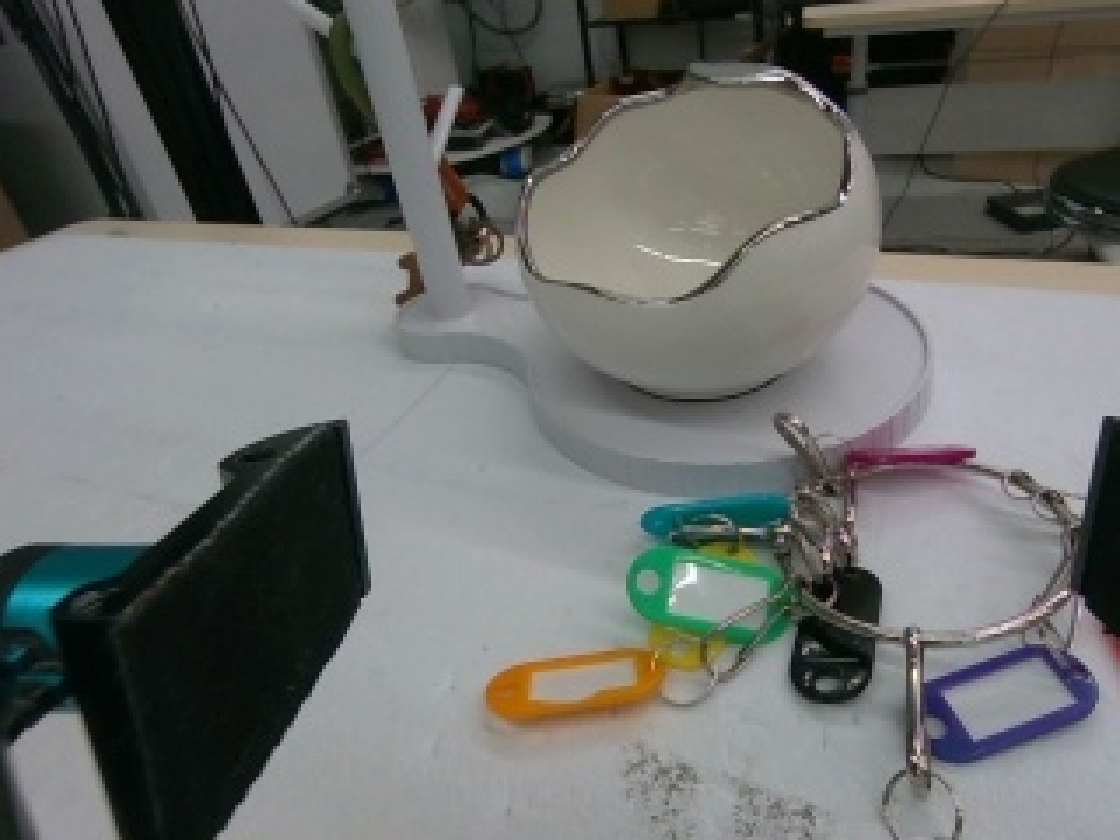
### Looking at the white eggshell-shaped bowl, how wide is it? In centimeters, please. Digits only.
12.5

### How long would a straight line from the orange tag at (614, 677) to the white eggshell-shaped bowl at (701, 215) be? In centimeters, please. Digits only.
20.1

### Which object lies further away from the lens, the white eggshell-shaped bowl or the orange tag at (614, 677)?
white eggshell-shaped bowl

